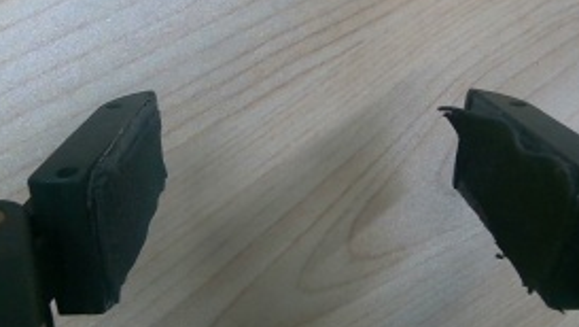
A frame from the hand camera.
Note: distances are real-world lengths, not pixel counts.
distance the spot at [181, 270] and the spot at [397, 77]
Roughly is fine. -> The straight-line distance between the spot at [181, 270] and the spot at [397, 77] is 8 cm.
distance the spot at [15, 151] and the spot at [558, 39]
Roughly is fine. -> The straight-line distance between the spot at [15, 151] and the spot at [558, 39] is 15 cm.
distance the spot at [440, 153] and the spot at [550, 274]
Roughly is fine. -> The straight-line distance between the spot at [440, 153] and the spot at [550, 274] is 6 cm.
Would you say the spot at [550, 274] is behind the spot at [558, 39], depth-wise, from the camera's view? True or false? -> False.
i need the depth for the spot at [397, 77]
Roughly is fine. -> The spot at [397, 77] has a depth from the camera of 13 cm.
